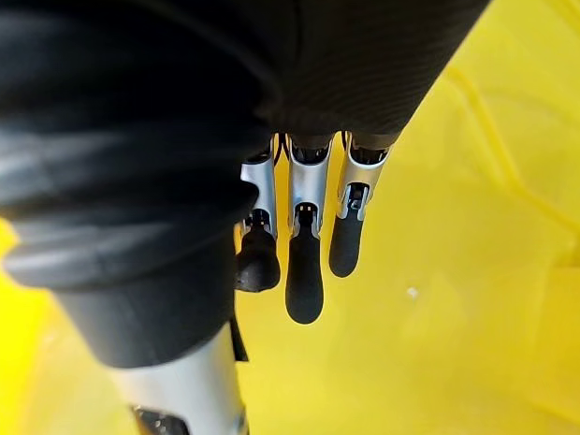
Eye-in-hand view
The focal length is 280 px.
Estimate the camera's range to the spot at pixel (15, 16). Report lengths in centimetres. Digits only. 3
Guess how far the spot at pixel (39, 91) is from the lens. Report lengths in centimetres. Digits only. 4
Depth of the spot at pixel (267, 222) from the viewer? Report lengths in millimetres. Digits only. 128
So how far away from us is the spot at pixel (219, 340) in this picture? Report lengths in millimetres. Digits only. 64
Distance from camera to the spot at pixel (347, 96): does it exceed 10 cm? no
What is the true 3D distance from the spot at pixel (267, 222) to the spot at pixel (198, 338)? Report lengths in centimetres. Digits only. 7
